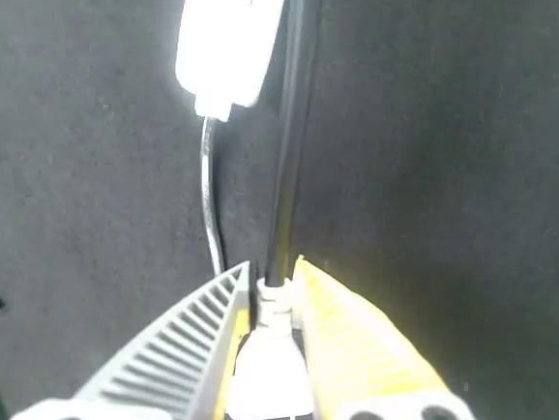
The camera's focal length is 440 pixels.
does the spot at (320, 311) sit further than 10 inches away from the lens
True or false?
False
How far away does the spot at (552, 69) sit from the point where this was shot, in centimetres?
16.7 centimetres
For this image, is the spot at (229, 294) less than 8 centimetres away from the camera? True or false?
False
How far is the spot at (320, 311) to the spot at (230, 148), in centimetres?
8.2 centimetres
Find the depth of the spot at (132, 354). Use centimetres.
8.9 centimetres
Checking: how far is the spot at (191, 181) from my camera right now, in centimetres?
17.0 centimetres
